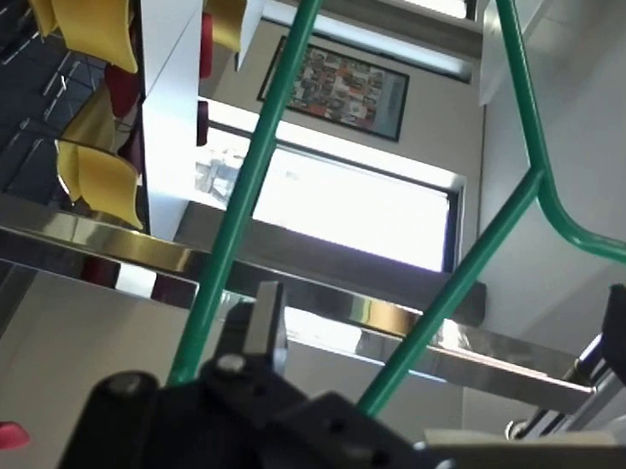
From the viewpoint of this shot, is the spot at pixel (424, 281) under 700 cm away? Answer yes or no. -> yes
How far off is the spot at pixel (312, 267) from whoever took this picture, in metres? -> approximately 3.898 m
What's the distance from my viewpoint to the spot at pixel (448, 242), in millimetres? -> approximately 4646 mm
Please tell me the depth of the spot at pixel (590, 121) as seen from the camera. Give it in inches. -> approximately 125.1 in
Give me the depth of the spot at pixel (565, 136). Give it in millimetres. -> approximately 3427 mm
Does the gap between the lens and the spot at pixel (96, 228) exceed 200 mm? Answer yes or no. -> yes
